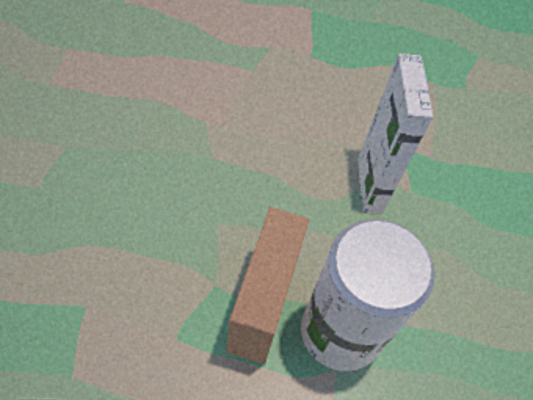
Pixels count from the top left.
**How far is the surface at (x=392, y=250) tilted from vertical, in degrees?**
about 90 degrees

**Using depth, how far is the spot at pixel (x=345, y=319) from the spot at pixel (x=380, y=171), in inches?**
about 6.1 inches

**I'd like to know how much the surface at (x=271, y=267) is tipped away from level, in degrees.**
about 0 degrees

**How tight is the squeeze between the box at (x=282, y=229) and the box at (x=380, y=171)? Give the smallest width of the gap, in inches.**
about 3.1 inches

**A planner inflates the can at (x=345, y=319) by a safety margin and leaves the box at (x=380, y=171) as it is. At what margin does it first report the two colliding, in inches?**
about 3.2 inches

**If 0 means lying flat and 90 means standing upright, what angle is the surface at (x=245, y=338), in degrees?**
about 90 degrees

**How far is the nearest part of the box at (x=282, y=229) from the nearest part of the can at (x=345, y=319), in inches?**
about 0.7 inches

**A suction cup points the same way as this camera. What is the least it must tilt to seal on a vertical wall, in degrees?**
about 57 degrees

